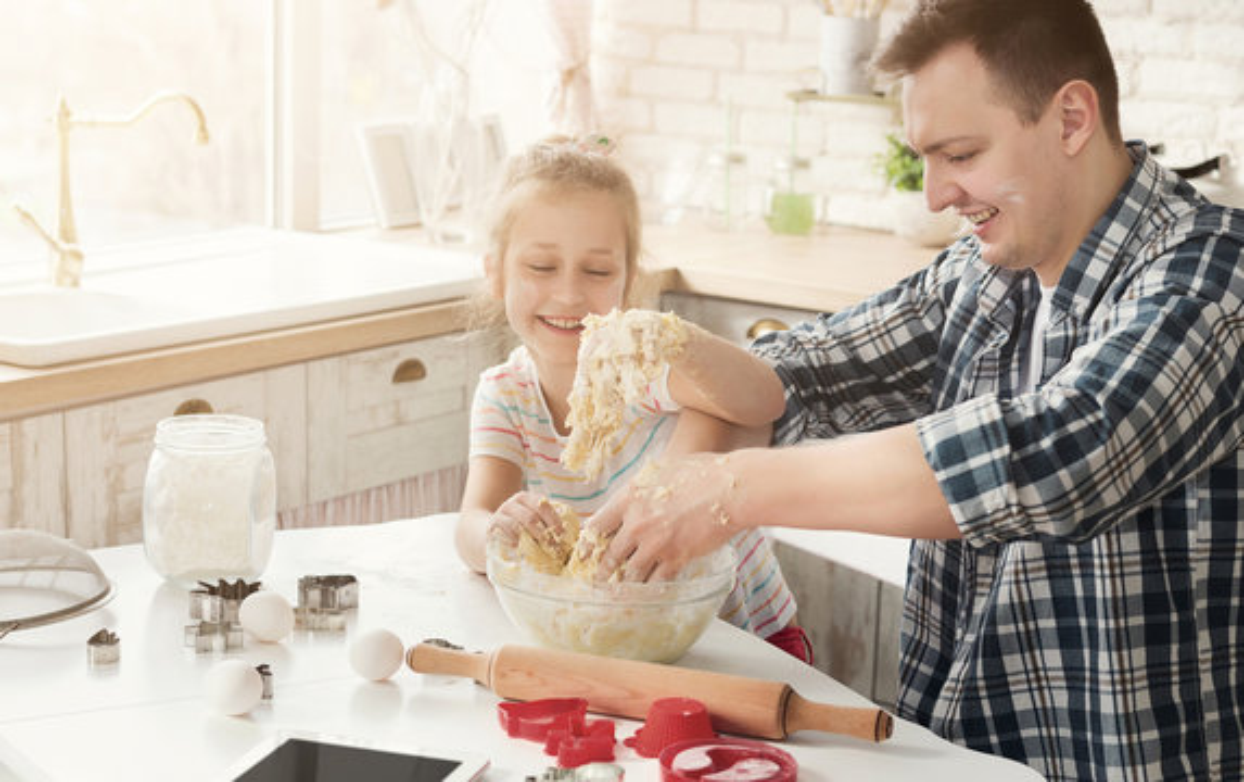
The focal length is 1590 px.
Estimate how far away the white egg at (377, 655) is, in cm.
145.2
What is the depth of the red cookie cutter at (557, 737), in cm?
135.6
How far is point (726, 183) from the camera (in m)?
3.908
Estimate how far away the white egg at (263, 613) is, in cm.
154.0
